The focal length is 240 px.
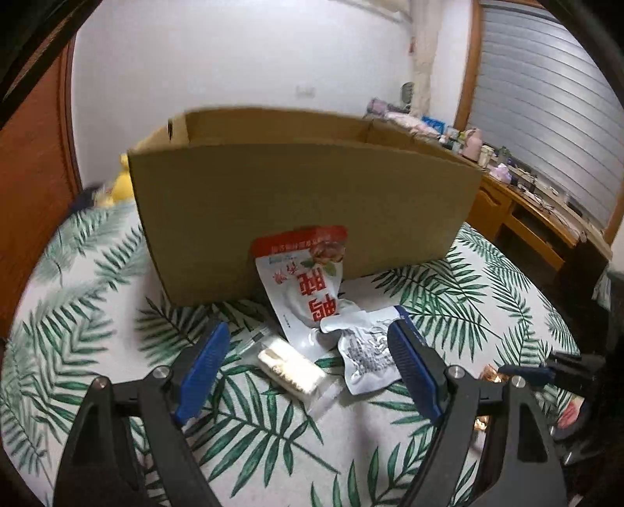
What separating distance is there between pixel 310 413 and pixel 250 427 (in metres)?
0.037

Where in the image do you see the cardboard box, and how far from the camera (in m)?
(304,218), 0.154 m

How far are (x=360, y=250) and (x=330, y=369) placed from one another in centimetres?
9.9

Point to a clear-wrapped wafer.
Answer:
(291, 367)

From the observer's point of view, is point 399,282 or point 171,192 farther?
point 399,282

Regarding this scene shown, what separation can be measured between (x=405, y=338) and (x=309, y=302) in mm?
80

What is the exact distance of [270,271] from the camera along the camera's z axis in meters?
0.158

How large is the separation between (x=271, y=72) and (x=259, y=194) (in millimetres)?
1963

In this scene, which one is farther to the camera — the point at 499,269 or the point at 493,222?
the point at 493,222

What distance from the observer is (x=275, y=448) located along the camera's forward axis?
0.339 ft

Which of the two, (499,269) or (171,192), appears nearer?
(171,192)

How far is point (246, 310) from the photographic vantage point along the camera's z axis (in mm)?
179

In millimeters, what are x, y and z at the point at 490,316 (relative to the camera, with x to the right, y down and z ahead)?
(199, 64, 204)

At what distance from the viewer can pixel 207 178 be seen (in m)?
0.112

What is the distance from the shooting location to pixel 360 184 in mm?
150

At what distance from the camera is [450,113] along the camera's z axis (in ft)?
4.826

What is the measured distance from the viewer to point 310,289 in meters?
0.165

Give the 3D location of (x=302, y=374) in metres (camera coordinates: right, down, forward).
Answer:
(-0.004, 0.069, 0.130)

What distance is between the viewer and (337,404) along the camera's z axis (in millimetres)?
130
